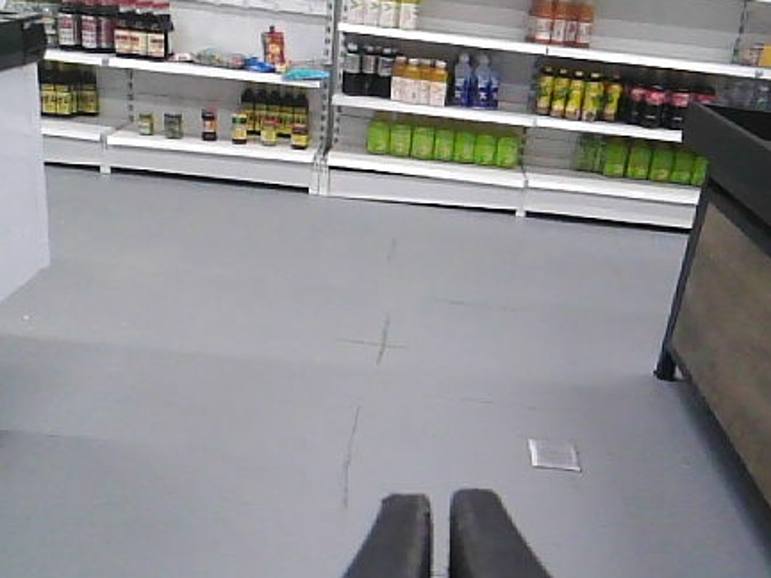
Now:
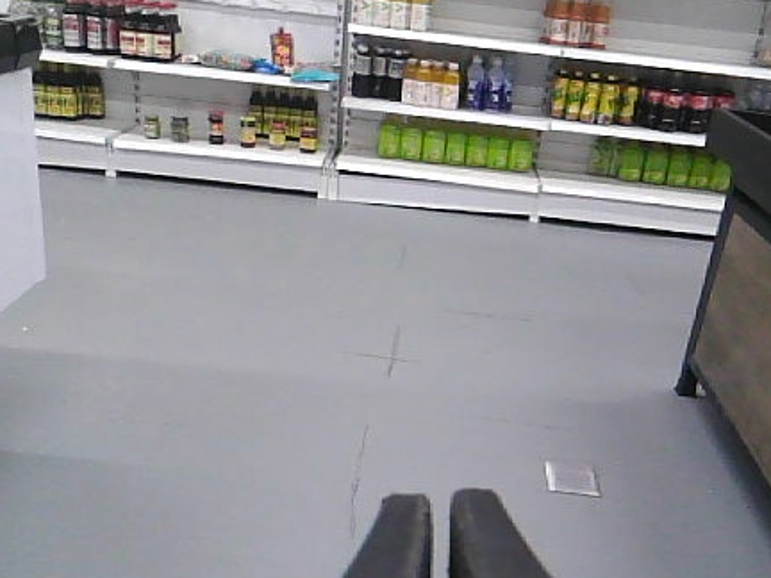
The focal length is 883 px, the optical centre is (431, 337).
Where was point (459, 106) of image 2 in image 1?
[447, 103]
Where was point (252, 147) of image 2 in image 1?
[244, 143]
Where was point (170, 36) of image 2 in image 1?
[163, 35]
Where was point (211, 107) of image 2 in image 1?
[204, 105]
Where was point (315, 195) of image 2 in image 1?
[306, 190]
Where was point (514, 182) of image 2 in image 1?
[501, 178]
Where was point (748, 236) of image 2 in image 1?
[722, 225]
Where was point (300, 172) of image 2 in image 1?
[292, 167]
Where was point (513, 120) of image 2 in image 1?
[499, 117]
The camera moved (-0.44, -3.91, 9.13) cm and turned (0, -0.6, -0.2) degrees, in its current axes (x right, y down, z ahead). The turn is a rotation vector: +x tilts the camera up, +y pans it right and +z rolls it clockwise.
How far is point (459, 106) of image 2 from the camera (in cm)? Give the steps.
In image 1: (447, 103)
Lens distortion: small
Without the rotation = (447, 103) rotated by (0, 0.6, 0.2) degrees = (457, 103)
Shift in y = 103 - 106 = -3 px, too small to triangulate
Depth: about 390.4 cm
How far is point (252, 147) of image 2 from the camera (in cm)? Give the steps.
In image 1: (244, 143)
Lens distortion: small
Without the rotation = (244, 143) rotated by (0, 0.6, 0.2) degrees = (254, 143)
Shift in y = 143 - 147 = -4 px, too small to triangulate
Depth: about 394.4 cm
